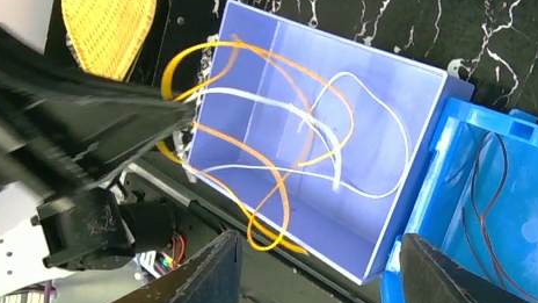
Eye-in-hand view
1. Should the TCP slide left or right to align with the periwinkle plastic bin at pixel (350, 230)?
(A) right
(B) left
A
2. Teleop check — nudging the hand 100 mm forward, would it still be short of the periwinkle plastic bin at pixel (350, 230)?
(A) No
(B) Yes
B
